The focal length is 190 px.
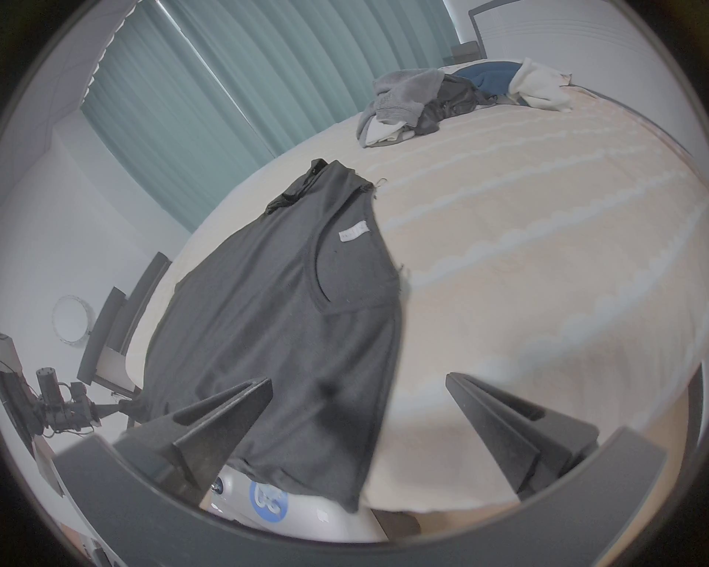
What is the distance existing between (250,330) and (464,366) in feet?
0.640

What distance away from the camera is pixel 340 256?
0.188 meters

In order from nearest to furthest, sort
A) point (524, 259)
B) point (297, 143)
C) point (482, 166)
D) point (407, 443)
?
point (407, 443) → point (524, 259) → point (482, 166) → point (297, 143)

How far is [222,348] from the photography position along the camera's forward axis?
189 millimetres

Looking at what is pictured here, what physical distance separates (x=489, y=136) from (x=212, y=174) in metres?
2.306

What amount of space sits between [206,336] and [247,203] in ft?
1.756

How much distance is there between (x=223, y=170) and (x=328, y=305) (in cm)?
218.5

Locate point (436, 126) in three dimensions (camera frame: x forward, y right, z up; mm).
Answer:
(283, 156, 297)

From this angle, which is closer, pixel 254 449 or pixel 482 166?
pixel 254 449

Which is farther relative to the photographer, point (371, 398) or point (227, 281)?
point (227, 281)

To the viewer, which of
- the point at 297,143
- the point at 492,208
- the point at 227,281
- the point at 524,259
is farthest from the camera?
the point at 297,143

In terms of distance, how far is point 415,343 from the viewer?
0.370 feet

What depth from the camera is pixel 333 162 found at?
0.309 m

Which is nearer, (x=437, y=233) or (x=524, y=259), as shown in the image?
(x=524, y=259)

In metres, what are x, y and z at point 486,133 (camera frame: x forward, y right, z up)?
(0.219, 0.212, 0.240)

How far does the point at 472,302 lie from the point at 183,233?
323.7 centimetres

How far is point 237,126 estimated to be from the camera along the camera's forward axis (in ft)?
3.861

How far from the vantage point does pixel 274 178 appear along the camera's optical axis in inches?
24.67

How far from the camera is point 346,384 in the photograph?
0.111m

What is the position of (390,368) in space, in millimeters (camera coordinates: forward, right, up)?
(107, 22, -50)

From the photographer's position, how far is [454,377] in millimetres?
85

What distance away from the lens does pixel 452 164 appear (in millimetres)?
203

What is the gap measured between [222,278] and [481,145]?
45.8 cm
